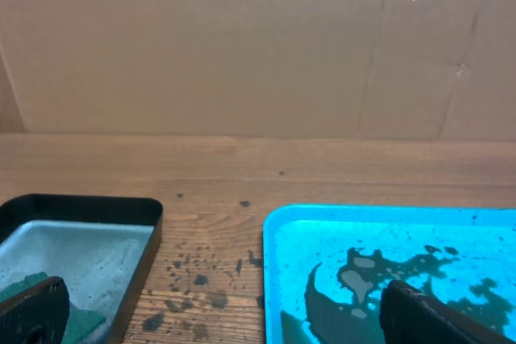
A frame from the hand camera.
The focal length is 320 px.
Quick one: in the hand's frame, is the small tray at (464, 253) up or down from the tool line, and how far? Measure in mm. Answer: down by 140 millimetres
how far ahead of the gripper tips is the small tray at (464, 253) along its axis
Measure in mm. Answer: about 192 millimetres
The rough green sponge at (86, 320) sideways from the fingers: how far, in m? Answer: left by 0.103 metres
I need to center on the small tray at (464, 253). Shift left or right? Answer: right
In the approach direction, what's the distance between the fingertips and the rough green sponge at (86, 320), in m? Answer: about 0.098 metres
